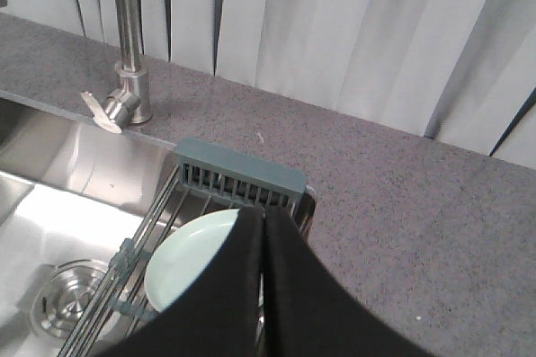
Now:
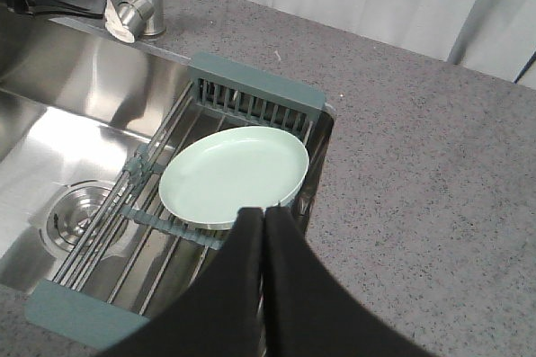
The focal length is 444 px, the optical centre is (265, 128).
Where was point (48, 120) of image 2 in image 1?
[35, 197]
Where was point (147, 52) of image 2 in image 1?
[134, 139]
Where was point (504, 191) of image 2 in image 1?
[481, 274]
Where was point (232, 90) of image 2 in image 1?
[217, 174]
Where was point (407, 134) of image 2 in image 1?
[386, 215]
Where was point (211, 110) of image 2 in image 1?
[197, 190]
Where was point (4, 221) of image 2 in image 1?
out of view
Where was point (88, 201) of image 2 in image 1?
[76, 282]
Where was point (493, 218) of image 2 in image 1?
[470, 303]
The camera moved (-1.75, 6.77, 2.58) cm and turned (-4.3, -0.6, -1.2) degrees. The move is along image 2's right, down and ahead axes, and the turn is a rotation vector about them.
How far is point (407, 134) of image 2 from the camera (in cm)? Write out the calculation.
Same point in image 1: (386, 215)
Lens distortion: small
Corrected for the turn = (386, 215) rotated by (4.3, 0.6, 1.2) degrees = (388, 184)
Parallax in y = 184 - 134 = 50 px
Pixels from centre = 184 - 128 = 56 px
Depth = (focal length * move down - pixels from centre * move ahead) / parallax = (444 * 6.77 - 56 * 2.58) / 50 = (3005.88 - 144.48) / 50 = 2861.4 / 50 = 57.2 cm
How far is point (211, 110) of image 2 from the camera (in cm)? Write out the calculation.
Same point in image 1: (197, 190)
Lens distortion: small
Corrected for the turn = (197, 190) rotated by (4.3, 0.6, 1.2) degrees = (201, 155)
Parallax in y = 155 - 110 = 45 px
Pixels from centre = 155 - 128 = 27 px
Depth = (focal length * move down - pixels from centre * move ahead) / parallax = (444 * 6.77 - 27 * 2.58) / 45 = (3005.88 - 69.66) / 45 = 2936.22 / 45 = 65.2 cm
